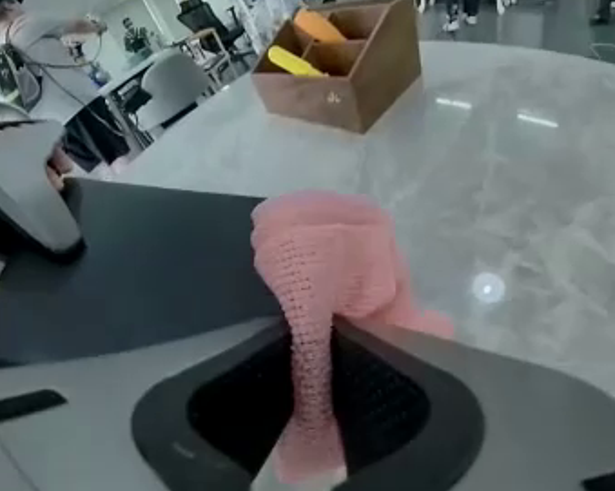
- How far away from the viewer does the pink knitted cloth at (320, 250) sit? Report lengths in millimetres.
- Approximately 105 mm.
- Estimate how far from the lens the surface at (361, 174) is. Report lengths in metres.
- Depth: 0.258 m.
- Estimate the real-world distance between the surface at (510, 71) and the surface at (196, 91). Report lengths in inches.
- 55.1 in or so.
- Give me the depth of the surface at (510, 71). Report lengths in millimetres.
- The surface at (510, 71) sits about 261 mm away.
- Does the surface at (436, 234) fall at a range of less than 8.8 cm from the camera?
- no
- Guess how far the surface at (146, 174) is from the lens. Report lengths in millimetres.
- I'd estimate 425 mm.
